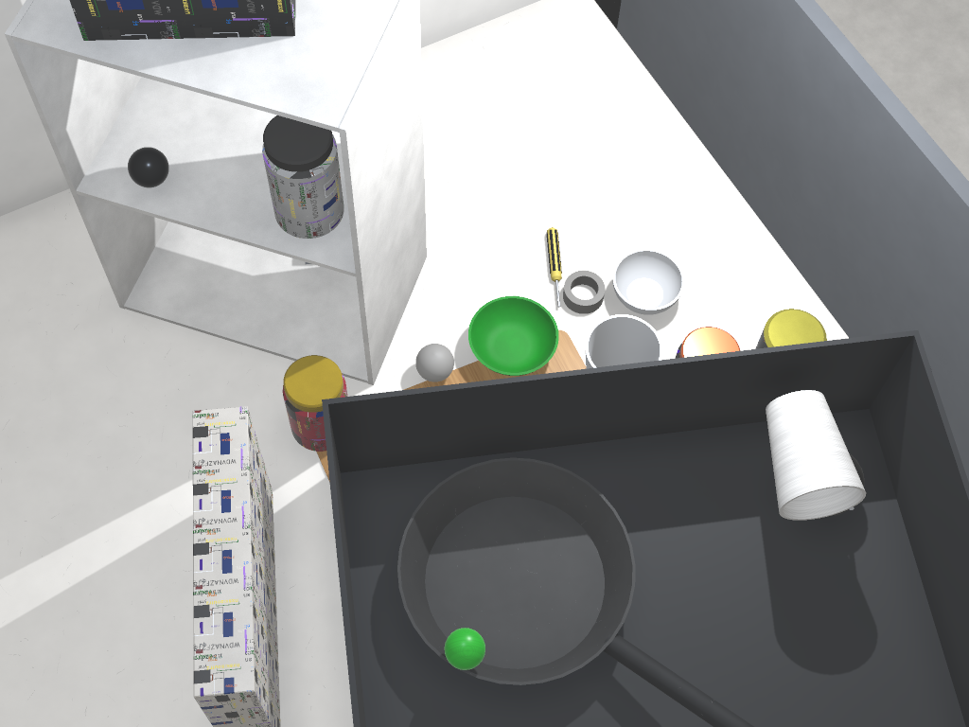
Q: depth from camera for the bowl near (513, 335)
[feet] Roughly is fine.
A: 5 feet
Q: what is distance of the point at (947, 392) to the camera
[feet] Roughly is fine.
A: 5 feet
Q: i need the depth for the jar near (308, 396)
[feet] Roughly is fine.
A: 5 feet
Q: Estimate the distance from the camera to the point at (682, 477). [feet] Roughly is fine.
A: 5 feet
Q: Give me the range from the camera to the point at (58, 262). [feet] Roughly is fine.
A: 5 feet
